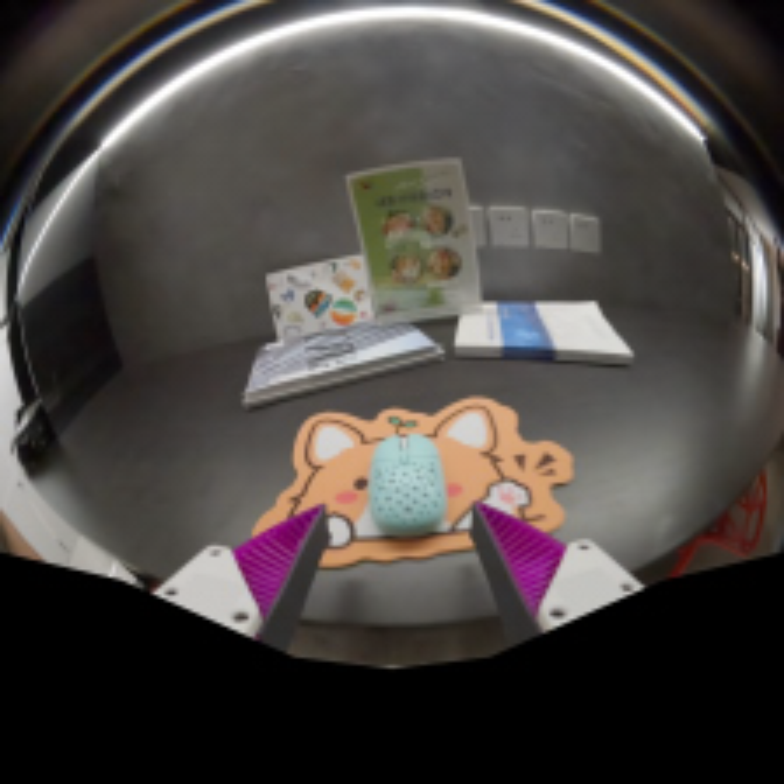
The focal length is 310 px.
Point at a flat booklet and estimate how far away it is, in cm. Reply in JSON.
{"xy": [341, 362], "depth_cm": 46.4}
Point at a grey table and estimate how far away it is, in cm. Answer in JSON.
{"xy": [183, 428], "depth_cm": 37.6}
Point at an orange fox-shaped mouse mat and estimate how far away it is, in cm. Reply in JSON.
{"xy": [337, 481], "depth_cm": 26.4}
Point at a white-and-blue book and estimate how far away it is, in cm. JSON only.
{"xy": [544, 334], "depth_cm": 44.8}
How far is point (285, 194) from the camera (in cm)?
52.7
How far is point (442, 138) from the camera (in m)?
0.46
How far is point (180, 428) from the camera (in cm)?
37.8
